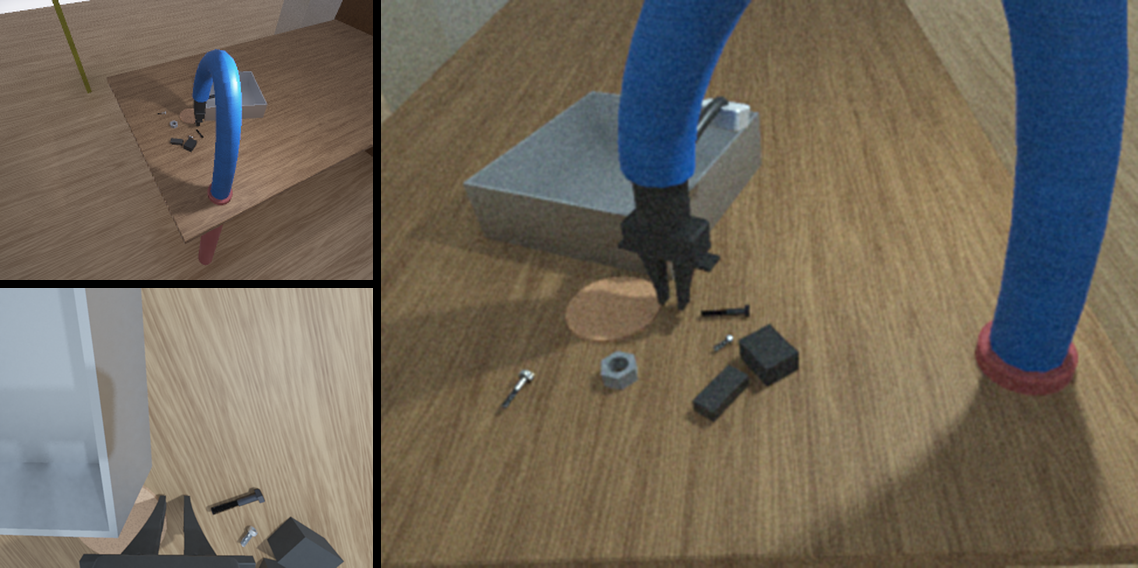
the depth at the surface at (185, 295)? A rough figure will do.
14 centimetres

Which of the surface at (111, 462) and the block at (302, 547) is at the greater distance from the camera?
The block at (302, 547)

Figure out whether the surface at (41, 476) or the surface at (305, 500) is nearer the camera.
The surface at (41, 476)

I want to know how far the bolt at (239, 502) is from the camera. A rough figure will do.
17 centimetres

